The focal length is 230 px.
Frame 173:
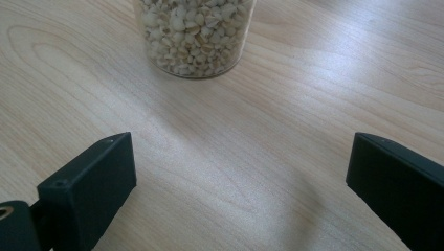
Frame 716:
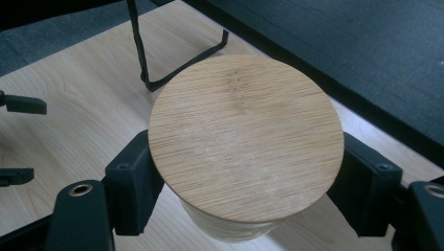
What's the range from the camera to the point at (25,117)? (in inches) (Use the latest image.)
13.5 inches
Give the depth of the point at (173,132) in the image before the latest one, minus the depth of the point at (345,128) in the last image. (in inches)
-10.7 inches
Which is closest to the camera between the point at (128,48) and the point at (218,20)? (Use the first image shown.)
the point at (218,20)
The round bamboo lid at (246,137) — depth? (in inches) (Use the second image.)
3.0 inches
